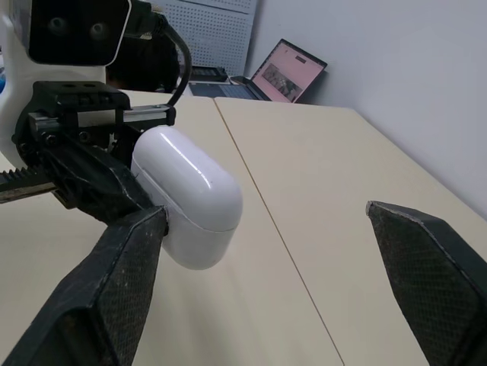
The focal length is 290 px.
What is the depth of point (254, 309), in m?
0.286
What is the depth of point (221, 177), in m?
0.099
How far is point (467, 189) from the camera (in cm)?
55.3
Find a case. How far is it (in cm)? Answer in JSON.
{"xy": [189, 194], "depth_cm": 9.5}
